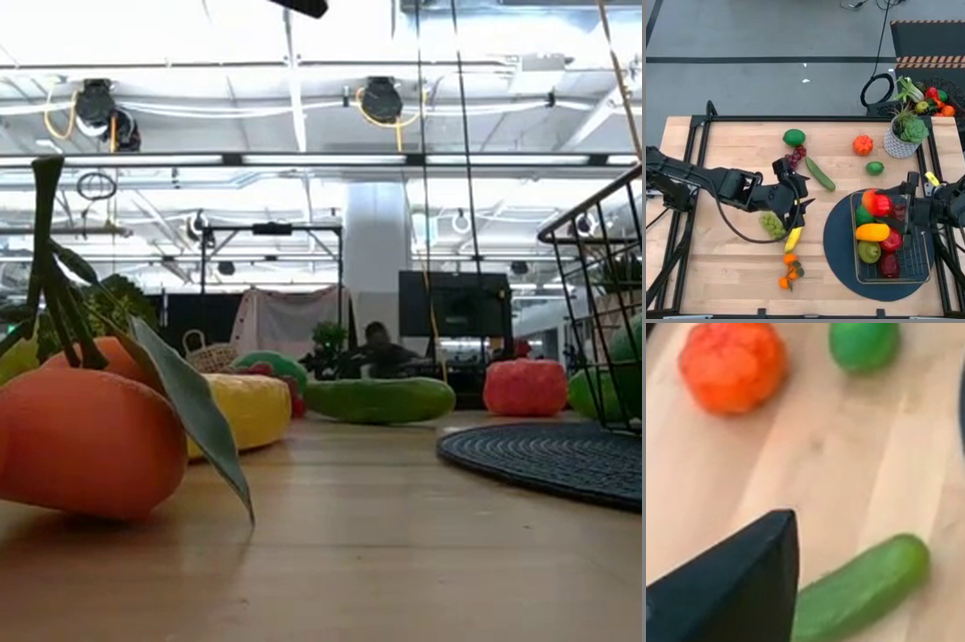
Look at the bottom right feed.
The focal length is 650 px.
1. How far away does the cucumber at (854, 592) sit from the point where this was shot? A rough figure will do.
364 mm
2. i need the depth for pixel (695, 397)
A rough figure will do.
487 mm
3. How far is the cucumber at (854, 592) located from pixel (695, 397)? A rough figure will do.
205 mm
4. In this picture, how far from the camera is pixel (903, 381)? A rough figure will do.
461 mm
5. Is pixel (874, 585) less than 210 mm away from where the picture was taken? Yes or no?
no
